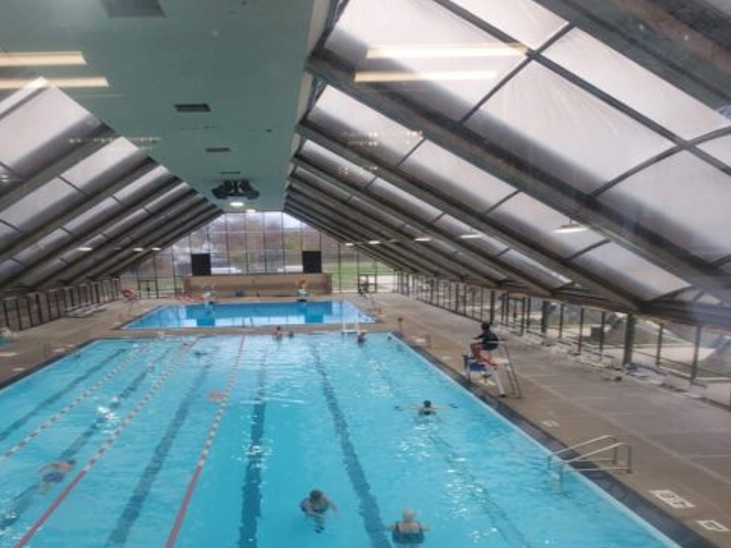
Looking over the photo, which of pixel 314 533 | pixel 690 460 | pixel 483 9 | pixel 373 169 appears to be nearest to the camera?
pixel 483 9

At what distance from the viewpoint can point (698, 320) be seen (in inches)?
486

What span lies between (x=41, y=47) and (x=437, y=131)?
19.8ft

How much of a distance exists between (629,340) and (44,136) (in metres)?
16.6

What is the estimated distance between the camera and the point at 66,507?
724 cm

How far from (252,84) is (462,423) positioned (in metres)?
8.76

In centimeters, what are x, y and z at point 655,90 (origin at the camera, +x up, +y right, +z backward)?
(194, 310, -628)

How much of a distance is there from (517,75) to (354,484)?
705 centimetres

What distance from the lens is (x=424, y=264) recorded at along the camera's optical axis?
90.7ft

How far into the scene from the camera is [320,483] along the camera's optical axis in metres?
8.90

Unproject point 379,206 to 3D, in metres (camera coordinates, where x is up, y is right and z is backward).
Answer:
(2.18, 0.32, -17.26)

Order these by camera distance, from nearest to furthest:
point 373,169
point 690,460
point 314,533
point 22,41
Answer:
point 22,41
point 314,533
point 690,460
point 373,169

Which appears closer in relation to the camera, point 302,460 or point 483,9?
point 483,9

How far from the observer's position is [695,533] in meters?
7.00

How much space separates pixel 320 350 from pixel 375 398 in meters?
5.75

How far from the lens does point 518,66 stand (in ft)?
21.4

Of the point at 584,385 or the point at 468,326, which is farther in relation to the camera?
the point at 468,326

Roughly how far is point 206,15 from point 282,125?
430 cm

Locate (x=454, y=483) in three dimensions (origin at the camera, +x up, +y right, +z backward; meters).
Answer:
(-3.96, 1.61, -9.06)

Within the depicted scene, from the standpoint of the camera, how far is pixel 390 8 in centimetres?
594

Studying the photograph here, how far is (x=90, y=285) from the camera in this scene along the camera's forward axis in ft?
105

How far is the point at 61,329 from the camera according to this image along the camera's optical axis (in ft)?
75.9

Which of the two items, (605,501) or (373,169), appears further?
(373,169)
